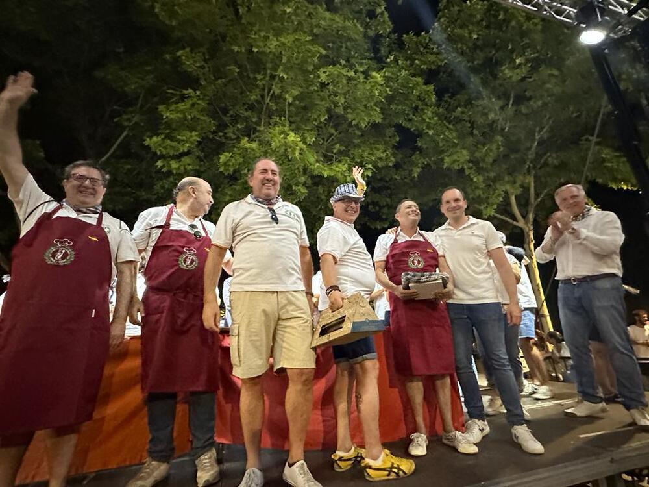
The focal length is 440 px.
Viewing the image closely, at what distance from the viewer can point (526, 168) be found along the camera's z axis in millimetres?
10703

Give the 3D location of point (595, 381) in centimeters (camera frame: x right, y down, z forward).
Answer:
(244, 124, 396)

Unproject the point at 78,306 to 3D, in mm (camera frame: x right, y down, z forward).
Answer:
(-1417, 361, 2537)

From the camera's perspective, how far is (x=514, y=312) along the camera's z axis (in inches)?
136

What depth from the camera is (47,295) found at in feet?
8.07

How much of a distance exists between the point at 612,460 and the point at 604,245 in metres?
1.67

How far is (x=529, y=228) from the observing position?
11.3m

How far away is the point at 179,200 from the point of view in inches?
132

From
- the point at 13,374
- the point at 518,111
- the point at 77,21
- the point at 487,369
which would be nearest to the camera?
the point at 13,374

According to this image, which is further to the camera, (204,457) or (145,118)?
(145,118)

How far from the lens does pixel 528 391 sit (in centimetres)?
525

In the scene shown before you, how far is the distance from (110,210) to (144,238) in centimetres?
689

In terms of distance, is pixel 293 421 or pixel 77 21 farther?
pixel 77 21

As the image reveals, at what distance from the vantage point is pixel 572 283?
391cm

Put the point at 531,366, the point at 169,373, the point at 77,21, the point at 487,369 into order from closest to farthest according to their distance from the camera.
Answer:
the point at 169,373 → the point at 487,369 → the point at 531,366 → the point at 77,21

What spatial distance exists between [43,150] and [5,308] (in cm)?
883

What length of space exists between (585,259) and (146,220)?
3.62 metres

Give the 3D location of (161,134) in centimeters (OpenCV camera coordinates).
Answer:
(-310, -209, 839)

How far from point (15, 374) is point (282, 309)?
147 cm

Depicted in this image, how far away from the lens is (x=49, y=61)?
913 centimetres

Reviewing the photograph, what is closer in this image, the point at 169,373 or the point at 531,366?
the point at 169,373

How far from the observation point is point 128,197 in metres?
9.22

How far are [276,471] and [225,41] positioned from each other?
26.5ft
